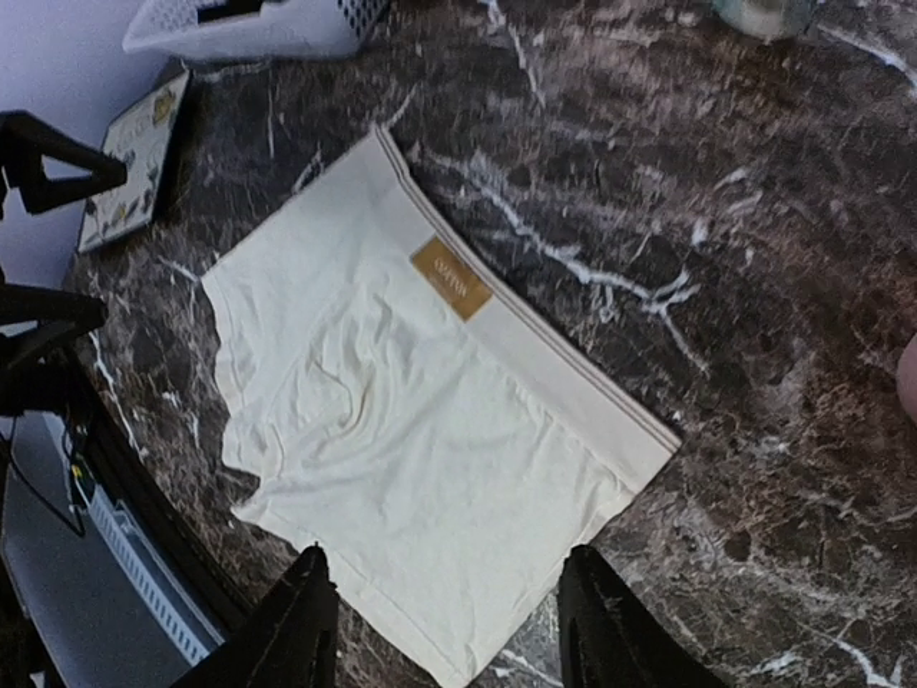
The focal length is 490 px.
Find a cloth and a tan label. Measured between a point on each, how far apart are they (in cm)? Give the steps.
Cloth: at (424, 433), depth ≈ 28.7 cm
Tan label: at (463, 290), depth ≈ 29.1 cm
Difference across the image ≈ 8.8 cm
Depth difference = 29.1 - 28.7 = 0.4 cm
Straight-line distance = √(difference across the image² + depth difference²) = √(8.8² + 0.4²) = 8.8 cm
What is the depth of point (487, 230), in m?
0.29
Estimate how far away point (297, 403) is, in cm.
32.8
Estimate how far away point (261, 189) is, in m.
0.39
